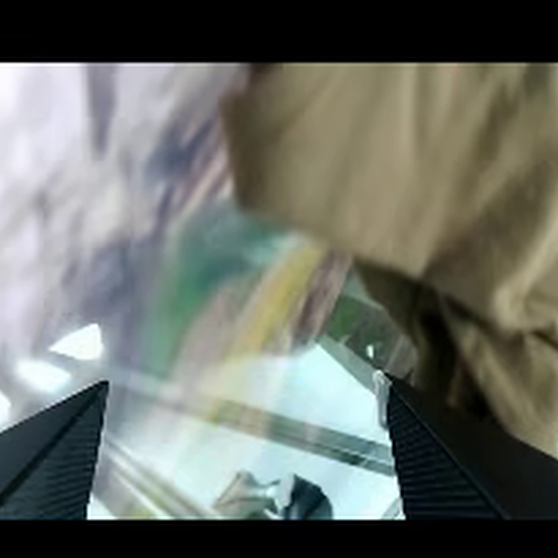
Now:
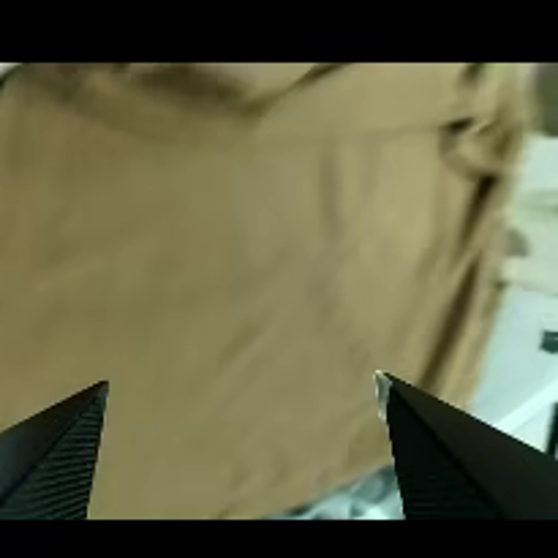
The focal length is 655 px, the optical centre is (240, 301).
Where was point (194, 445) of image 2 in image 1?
out of view
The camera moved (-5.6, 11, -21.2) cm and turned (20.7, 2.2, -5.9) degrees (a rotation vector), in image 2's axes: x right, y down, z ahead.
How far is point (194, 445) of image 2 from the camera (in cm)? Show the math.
In image 1: out of view, so can't triangulate
Depth ≈ 39.3 cm
